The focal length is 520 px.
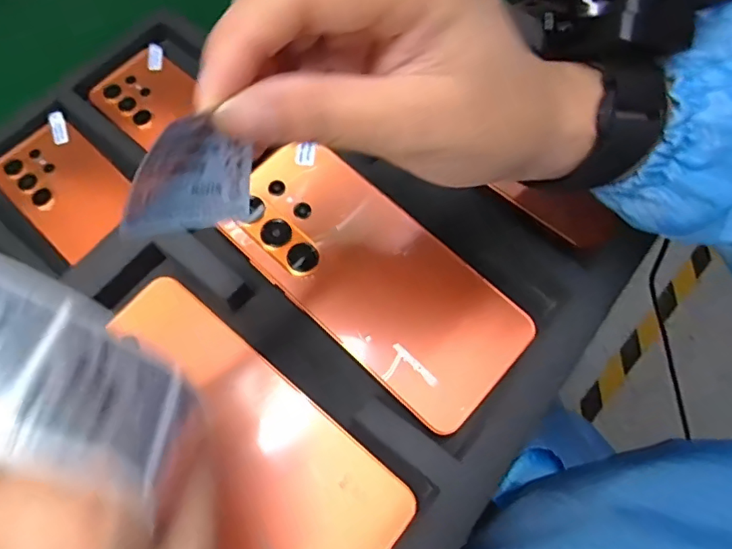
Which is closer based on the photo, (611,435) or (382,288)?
(382,288)

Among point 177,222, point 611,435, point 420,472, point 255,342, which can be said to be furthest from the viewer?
point 611,435

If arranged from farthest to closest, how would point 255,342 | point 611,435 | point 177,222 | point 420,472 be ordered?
point 611,435, point 255,342, point 420,472, point 177,222

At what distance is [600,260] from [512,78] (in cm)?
15.8

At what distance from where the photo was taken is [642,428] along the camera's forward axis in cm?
112.0

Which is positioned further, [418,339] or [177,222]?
[418,339]

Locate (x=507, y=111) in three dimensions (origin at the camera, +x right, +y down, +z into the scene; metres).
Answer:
(0.040, -0.046, 0.148)

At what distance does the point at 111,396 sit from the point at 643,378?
119.4 cm

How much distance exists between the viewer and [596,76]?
0.18 metres

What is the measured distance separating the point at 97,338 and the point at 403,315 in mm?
159

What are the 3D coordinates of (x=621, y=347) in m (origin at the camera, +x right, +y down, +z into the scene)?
(0.552, 0.159, 1.153)

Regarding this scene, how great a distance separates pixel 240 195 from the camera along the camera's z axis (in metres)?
0.15

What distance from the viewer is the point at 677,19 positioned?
6.77 inches

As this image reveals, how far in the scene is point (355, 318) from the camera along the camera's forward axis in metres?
0.27

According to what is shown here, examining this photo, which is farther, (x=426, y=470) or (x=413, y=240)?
(x=413, y=240)

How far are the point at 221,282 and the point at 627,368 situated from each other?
1112 millimetres

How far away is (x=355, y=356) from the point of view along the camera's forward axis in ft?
0.85

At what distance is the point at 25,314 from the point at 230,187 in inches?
2.50

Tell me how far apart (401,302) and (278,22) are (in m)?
0.17

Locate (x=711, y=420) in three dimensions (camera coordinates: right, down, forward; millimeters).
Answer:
(391, 166, 608)

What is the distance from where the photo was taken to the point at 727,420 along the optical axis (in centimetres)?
58.9

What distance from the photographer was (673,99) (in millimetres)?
182

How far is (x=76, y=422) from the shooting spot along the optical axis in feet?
0.40
